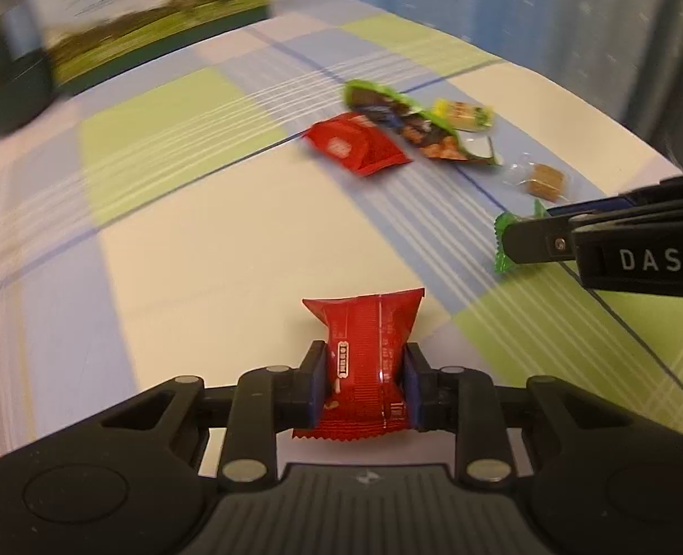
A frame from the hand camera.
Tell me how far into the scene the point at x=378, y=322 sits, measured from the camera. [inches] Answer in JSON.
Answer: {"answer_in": 5.9}
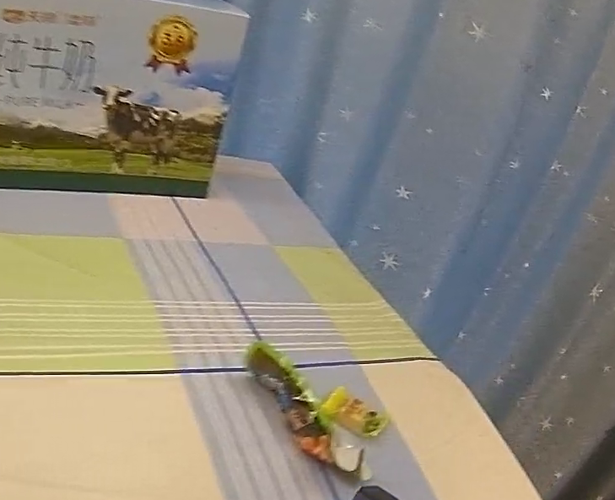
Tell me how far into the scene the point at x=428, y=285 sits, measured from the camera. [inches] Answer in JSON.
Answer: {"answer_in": 38.7}
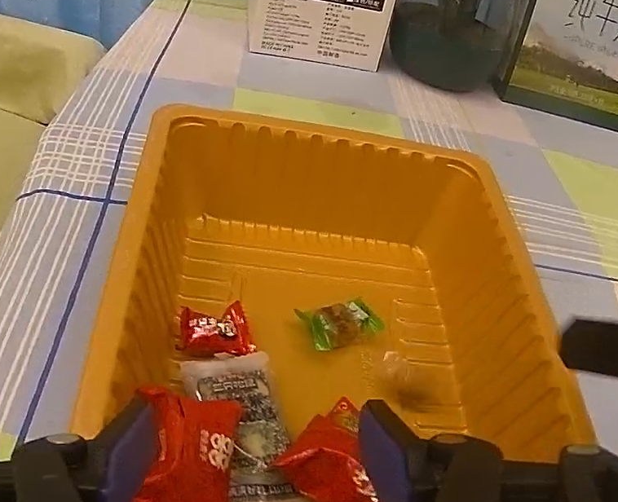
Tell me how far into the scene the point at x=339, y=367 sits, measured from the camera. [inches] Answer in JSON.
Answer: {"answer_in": 12.5}
